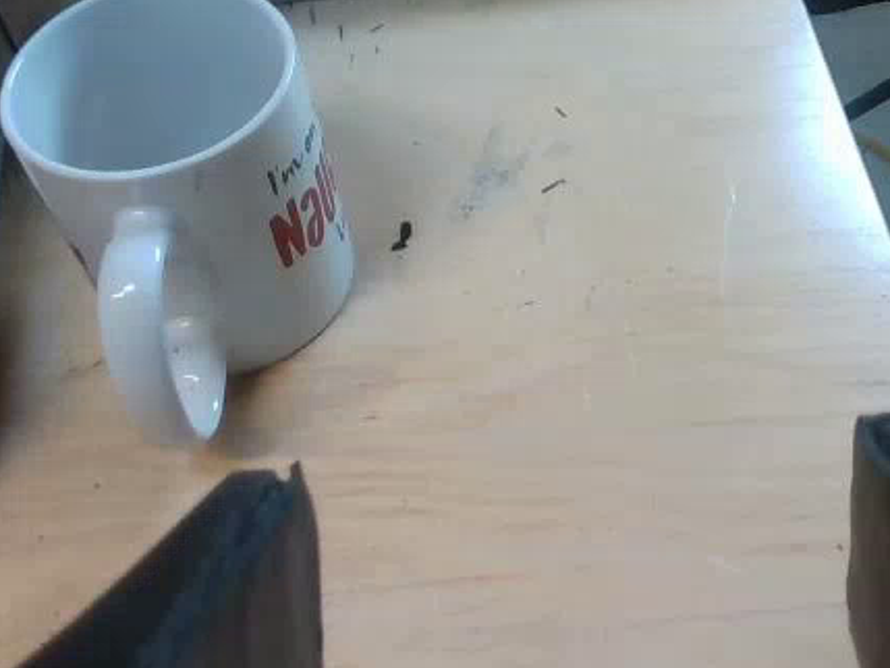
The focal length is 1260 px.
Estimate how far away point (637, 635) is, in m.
0.340
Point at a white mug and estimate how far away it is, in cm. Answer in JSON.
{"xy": [158, 119], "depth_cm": 40.7}
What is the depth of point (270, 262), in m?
0.370
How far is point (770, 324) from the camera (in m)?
0.401
